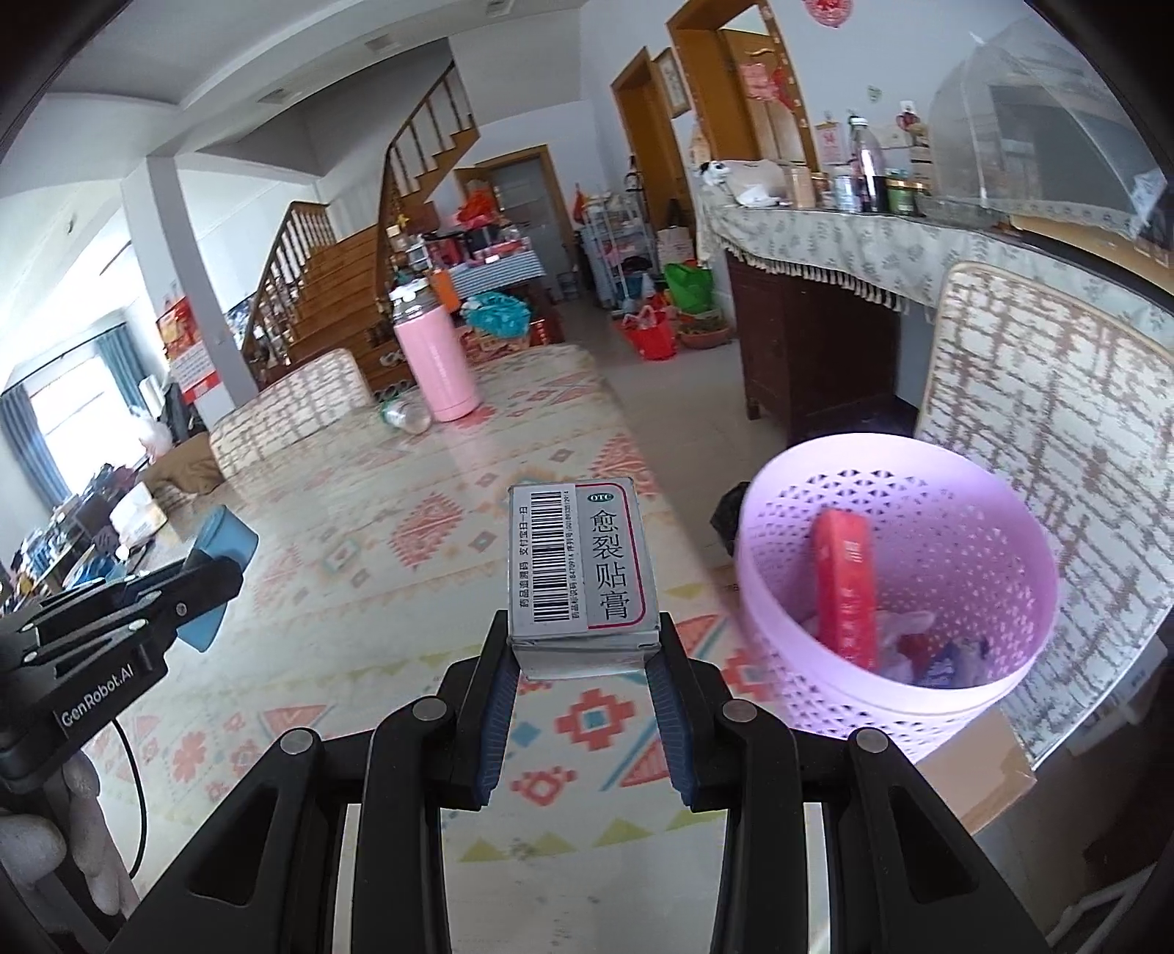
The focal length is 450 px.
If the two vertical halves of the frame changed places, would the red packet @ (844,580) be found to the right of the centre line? no
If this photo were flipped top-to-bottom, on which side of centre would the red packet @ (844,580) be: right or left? right
